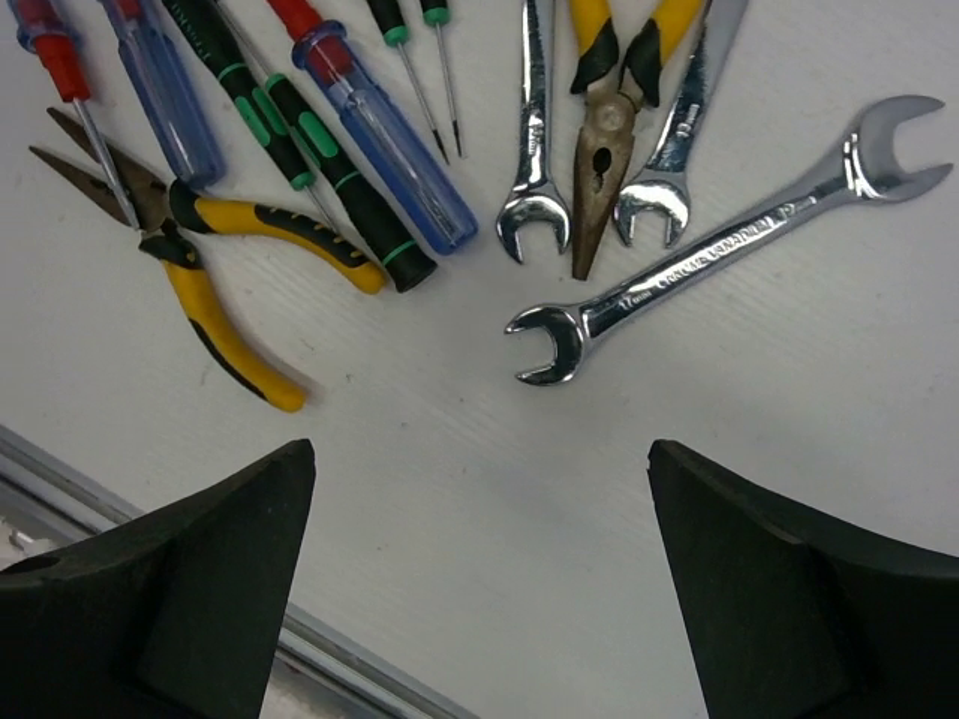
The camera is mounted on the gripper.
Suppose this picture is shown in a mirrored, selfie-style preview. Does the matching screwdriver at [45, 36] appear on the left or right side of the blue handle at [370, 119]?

Right

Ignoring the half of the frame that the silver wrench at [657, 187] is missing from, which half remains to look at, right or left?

Right

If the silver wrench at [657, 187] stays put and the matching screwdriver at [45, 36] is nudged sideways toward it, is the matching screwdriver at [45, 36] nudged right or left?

Right

